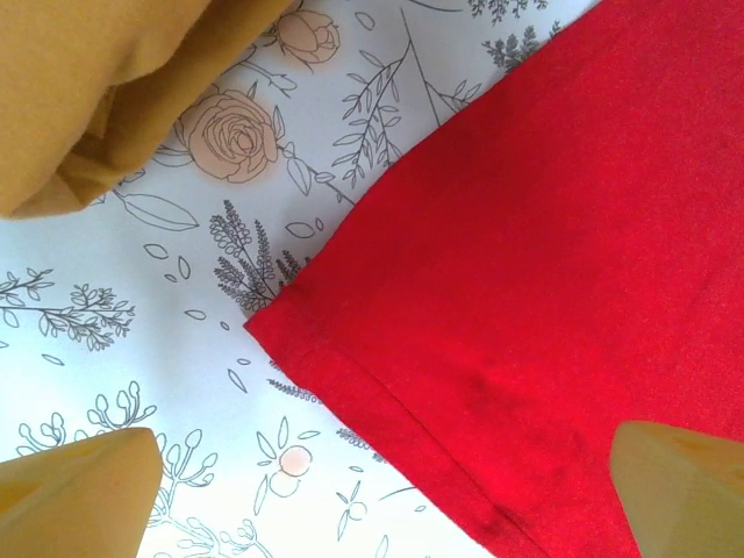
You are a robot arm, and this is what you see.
gripper advance to level with the red cloth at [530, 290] ... 0.081 m.
the red cloth side relative to gripper (left/right) ... Right.
